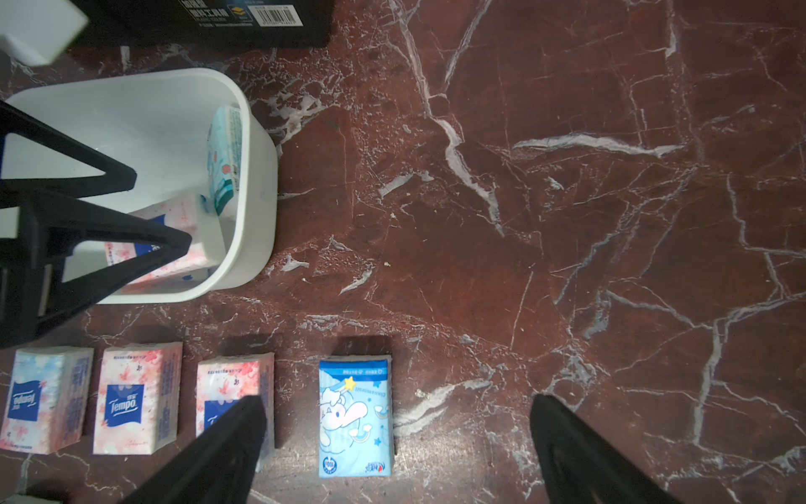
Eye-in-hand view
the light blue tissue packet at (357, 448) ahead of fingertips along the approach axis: 5.8 cm.
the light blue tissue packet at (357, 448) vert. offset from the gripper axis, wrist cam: Down by 12.1 cm.
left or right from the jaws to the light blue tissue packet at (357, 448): Left.
